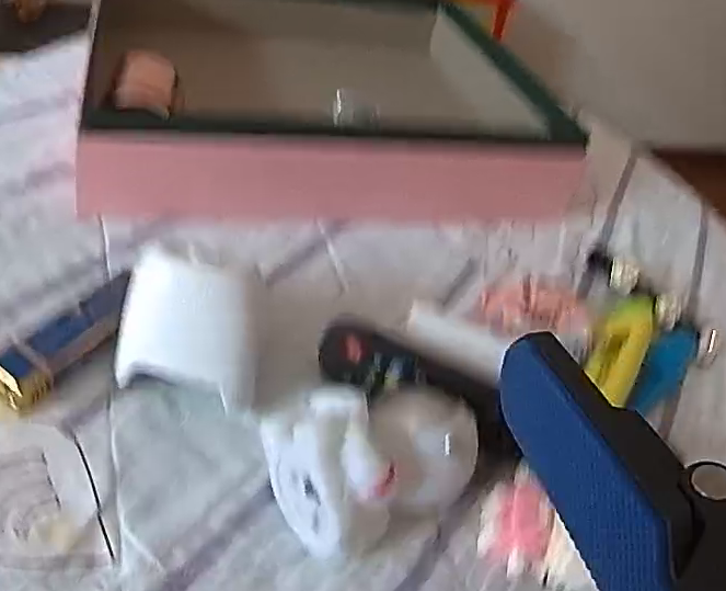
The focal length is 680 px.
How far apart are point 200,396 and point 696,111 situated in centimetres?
237.5

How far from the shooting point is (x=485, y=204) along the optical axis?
37.8 centimetres

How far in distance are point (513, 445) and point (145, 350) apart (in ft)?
0.465

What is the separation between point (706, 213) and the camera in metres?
0.456

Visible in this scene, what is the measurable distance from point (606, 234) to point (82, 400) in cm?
31.5

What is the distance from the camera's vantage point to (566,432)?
0.095 metres

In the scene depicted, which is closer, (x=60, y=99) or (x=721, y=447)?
(x=721, y=447)

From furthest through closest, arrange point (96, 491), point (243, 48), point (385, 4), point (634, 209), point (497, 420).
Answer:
point (385, 4)
point (243, 48)
point (634, 209)
point (497, 420)
point (96, 491)

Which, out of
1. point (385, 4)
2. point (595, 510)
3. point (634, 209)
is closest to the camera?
point (595, 510)

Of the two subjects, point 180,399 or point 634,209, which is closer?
point 180,399

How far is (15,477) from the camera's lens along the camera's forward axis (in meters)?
0.201

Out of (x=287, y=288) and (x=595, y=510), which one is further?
(x=287, y=288)

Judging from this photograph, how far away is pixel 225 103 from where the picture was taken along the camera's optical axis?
0.412 meters

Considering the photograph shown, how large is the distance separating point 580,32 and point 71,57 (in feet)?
5.466

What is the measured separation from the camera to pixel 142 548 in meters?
0.199

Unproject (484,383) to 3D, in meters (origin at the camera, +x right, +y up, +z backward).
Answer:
(0.045, -0.033, -0.244)

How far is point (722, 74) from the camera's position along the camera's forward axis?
2.076m

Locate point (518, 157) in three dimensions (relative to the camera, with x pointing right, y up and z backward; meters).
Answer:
(0.088, 0.072, -0.363)

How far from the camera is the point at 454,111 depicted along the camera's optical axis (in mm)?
483

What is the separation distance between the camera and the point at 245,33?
0.498m

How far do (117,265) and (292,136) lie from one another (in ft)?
0.335

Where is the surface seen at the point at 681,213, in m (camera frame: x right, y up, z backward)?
(0.231, 0.046, -0.447)

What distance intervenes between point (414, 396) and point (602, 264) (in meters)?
0.185
